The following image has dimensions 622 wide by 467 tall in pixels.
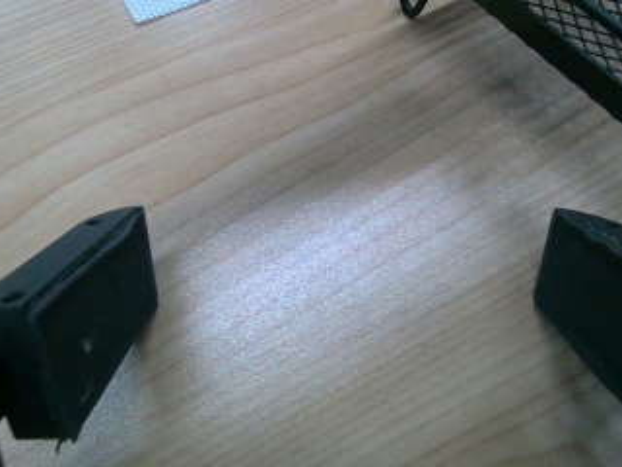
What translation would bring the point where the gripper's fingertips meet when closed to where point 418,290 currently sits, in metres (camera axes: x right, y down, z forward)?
(0.021, 0.016, 0.018)

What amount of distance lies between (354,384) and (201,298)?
52 millimetres

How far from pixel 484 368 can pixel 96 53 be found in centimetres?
18.1

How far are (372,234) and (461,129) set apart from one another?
53 mm

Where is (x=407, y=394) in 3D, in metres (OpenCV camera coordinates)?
(0.027, 0.046, 0.119)

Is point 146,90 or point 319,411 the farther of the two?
point 146,90

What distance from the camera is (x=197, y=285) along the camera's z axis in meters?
0.132

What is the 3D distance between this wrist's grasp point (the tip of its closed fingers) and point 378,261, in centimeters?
2.5

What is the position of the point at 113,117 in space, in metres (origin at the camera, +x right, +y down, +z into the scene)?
(-0.072, -0.042, 0.155)

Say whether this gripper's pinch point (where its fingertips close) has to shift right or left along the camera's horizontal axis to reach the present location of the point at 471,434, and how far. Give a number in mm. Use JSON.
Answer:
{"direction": "right", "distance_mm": 32}

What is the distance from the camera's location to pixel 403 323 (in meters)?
0.126

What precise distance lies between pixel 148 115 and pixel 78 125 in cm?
2.5

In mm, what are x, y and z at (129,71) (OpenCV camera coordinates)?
(-70, -63, 163)

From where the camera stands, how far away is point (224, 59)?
0.165 metres

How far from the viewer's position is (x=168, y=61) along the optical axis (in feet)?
0.541

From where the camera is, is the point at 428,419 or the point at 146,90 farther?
the point at 146,90

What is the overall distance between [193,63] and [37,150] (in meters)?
0.065

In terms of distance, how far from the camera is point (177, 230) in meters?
0.138

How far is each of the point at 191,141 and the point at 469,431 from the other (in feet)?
0.420

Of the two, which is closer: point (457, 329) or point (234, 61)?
point (457, 329)

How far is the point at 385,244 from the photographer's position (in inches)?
5.33

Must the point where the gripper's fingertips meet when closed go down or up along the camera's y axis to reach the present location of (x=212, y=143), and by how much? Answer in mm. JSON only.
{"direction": "up", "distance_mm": 34}

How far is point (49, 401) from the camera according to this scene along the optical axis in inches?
2.64

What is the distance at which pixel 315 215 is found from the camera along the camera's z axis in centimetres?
13.9

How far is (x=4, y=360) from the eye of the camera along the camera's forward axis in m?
0.064
